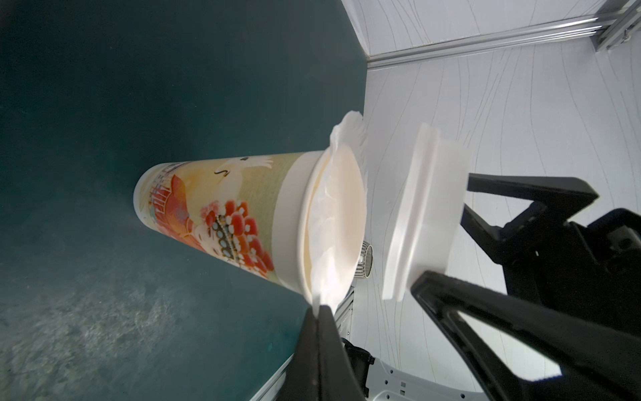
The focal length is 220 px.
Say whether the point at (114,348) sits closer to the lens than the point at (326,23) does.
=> yes
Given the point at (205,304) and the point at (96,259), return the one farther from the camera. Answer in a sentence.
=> The point at (205,304) sits farther back.
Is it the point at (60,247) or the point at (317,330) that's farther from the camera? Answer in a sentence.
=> It would be the point at (60,247).
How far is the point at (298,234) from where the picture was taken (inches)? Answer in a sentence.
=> Its depth is about 3.6 inches.
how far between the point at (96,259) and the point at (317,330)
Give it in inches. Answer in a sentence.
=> The distance is about 7.2 inches.
